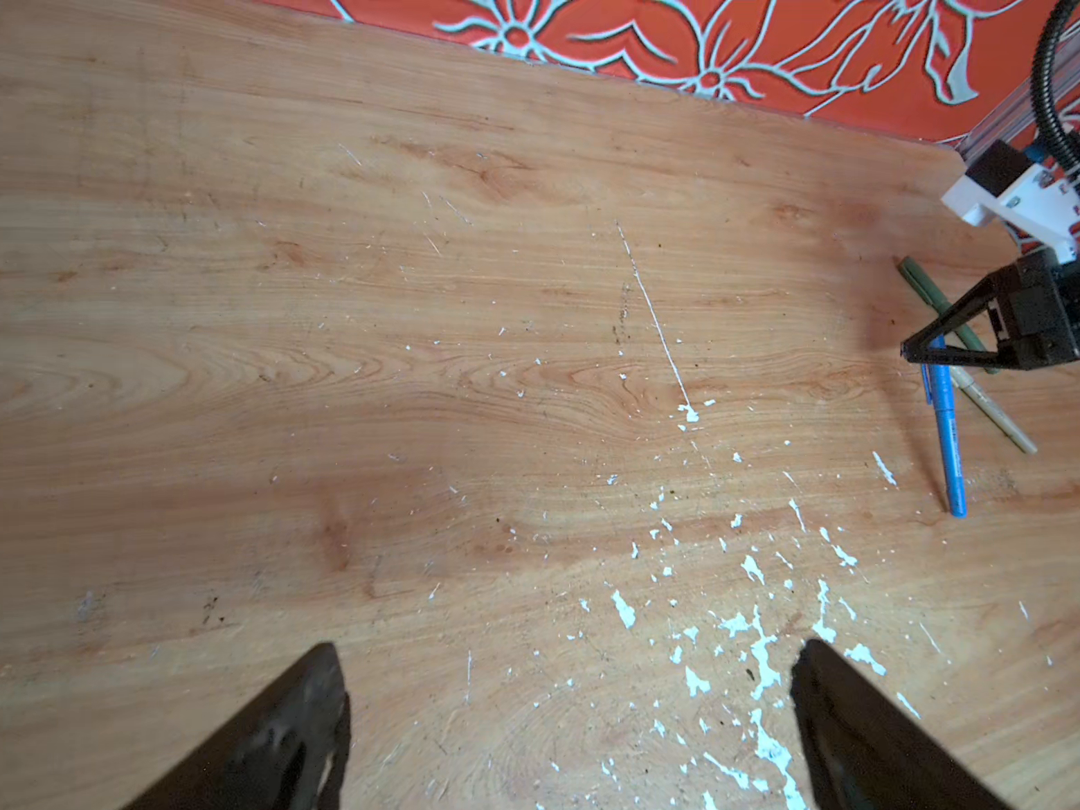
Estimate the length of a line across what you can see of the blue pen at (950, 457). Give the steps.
Actual span ≈ 11.8 cm
Opposite edges: (935, 364), (961, 517)
Span in pixels = sqrt((961 - 935)^2 + (517 - 364)^2) = 155 px
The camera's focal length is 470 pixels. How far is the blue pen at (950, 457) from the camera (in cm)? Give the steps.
Distance = focal length * actual span / span in pixels = 470 * 11.8 / 155 = 35.8 cm
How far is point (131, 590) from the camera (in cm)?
22.0
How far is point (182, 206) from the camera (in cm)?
30.3
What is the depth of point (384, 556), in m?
0.255
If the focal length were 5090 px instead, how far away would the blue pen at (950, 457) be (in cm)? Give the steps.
Distance = focal length * actual span / span in pixels = 5090 * 11.8 / 155 = 387.5 cm
